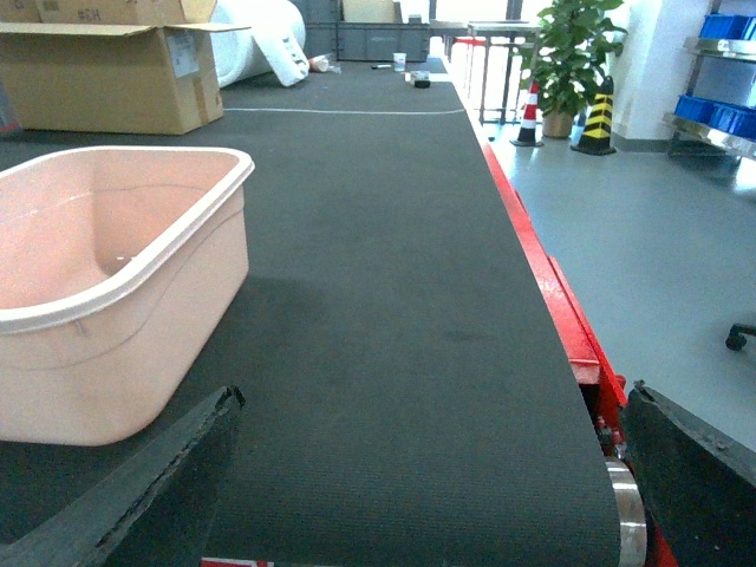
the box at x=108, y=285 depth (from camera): 27 cm.
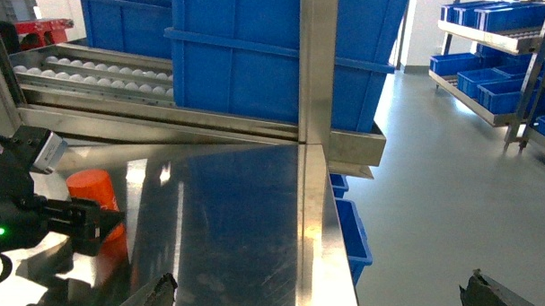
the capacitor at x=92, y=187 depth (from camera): 41 cm.
